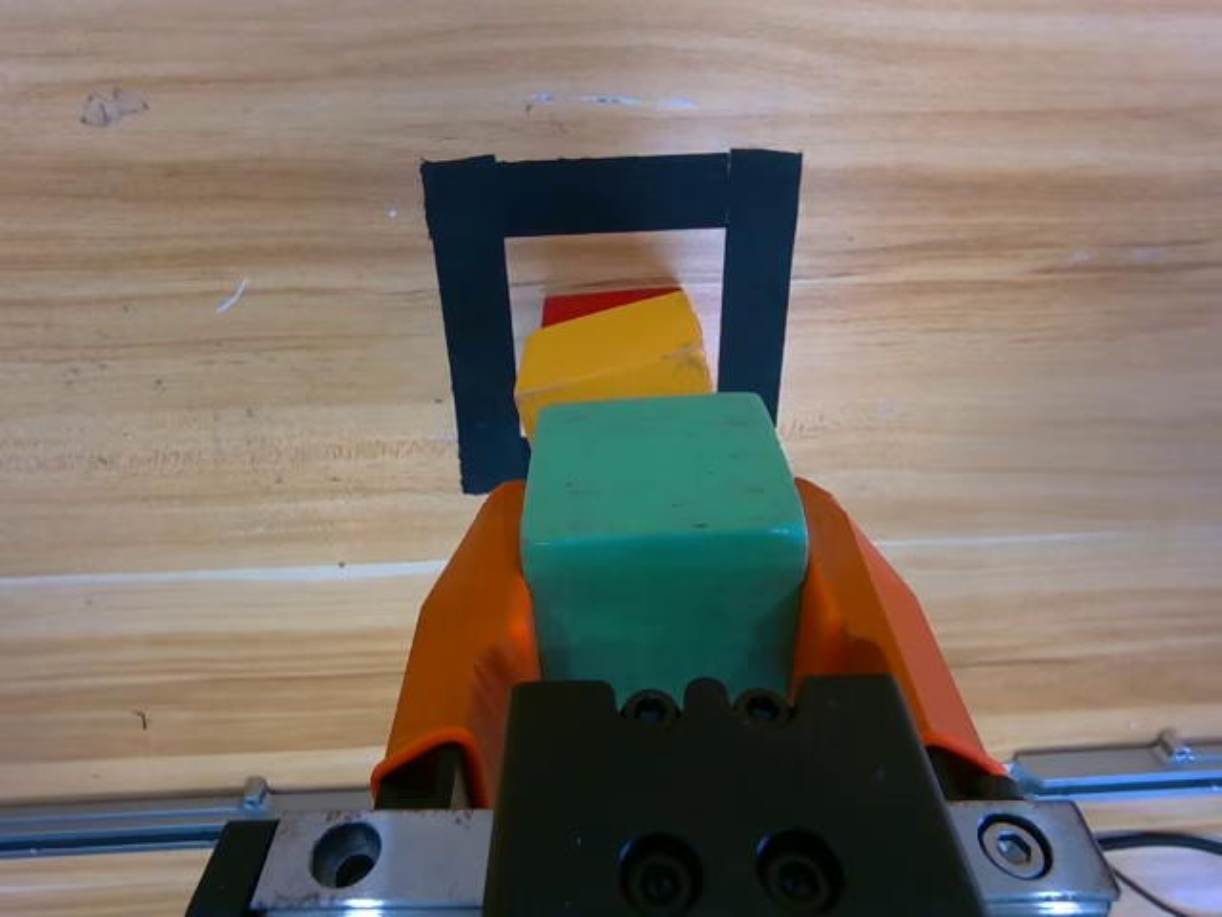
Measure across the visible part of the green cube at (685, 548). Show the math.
True size ≈ 3.9 cm
Endpoints: (524, 556), (808, 542)
Apparent size = √((808 - 524)² + (556 - 542)²) = 284 px
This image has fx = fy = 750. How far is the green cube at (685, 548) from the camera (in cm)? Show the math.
Distance from the camera = focal length · true size / apparent size = 750 · 3.9 / 284 = 10.3 cm
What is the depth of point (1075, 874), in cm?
6.5
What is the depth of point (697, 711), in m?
0.074
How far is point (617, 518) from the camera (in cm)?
10.5
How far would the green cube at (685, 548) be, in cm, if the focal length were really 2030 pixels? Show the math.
Distance from the camera = focal length · true size / apparent size = 2030 · 3.9 / 284 = 27.9 cm
